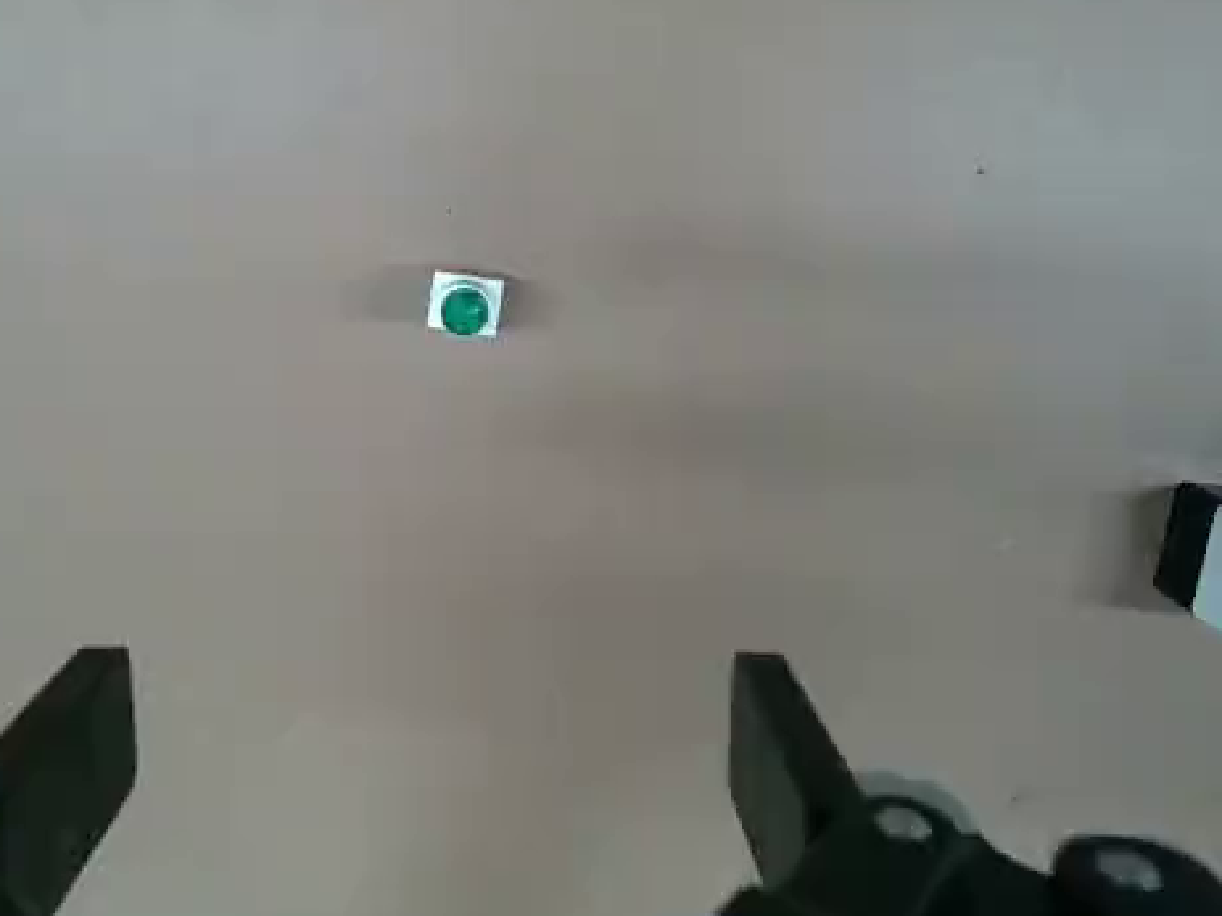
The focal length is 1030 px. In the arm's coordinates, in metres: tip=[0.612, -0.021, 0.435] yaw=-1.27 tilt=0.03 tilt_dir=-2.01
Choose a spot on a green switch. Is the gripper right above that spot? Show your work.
Green switch: at (465, 304)
Going straight down, the gripper lands at: (469, 332)
Offset right in the image ~ -0.001 m
Offset up in the image ~ 0.013 m
Image right, in the arm's axes = (cos(yaw), sin(yaw)) = (cos(-1.27), sin(-1.27)) = (0.296, -0.955)
Image up, in the arm's axes = (-sin(yaw), cos(yaw)) = (0.955, 0.296)
Move = offset right * image right + offset up * image up = -0.001 * (0.296, -0.955) + 0.013 * (0.955, 0.296) = (0.012, 0.005) m
Target = tip + move = (0.612, -0.021) + (0.012, 0.005) = (0.624, -0.016) m
Distance to move = sqrt(0.012**2 + 0.005**2) = 0.013 m
Lined up (within 0.02 m)? 0.013 < 0.02, so yes
